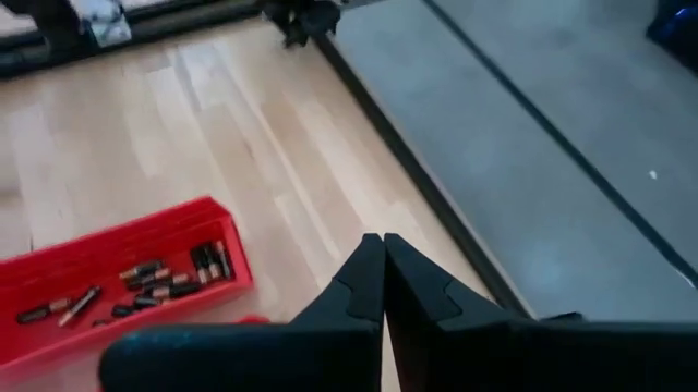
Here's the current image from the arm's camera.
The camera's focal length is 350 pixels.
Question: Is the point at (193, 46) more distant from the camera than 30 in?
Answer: nope

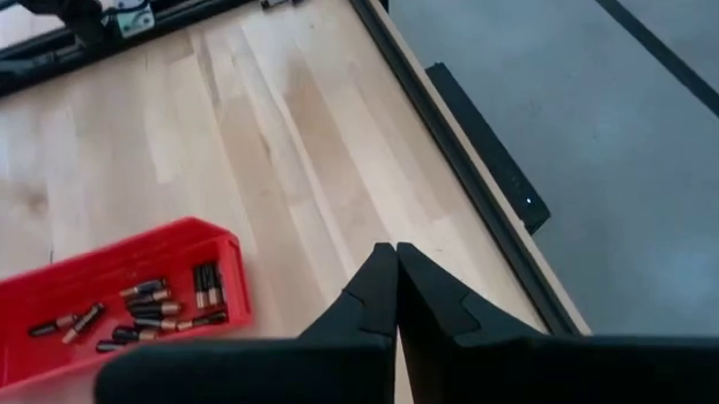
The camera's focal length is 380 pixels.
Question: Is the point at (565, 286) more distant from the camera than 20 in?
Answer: yep

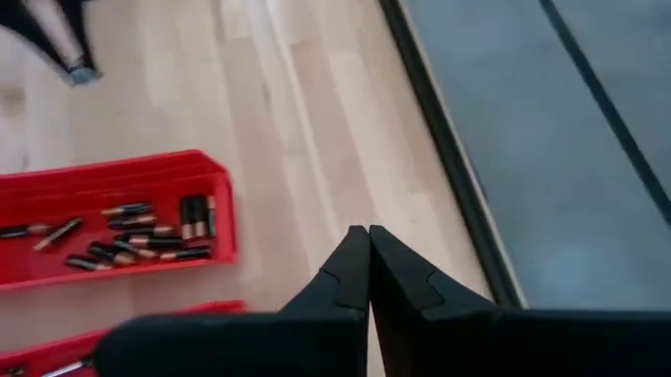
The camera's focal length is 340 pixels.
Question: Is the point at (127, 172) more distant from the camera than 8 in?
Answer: yep

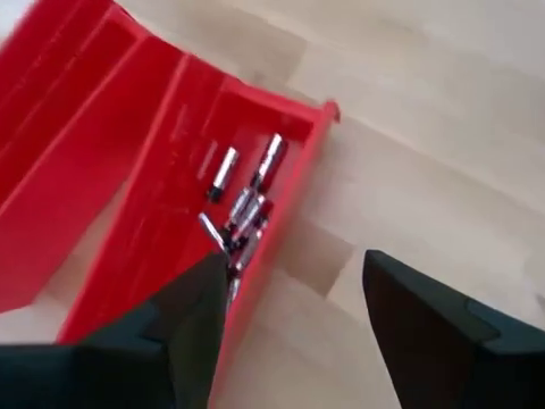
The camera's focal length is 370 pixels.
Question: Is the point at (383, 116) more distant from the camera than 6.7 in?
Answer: yep

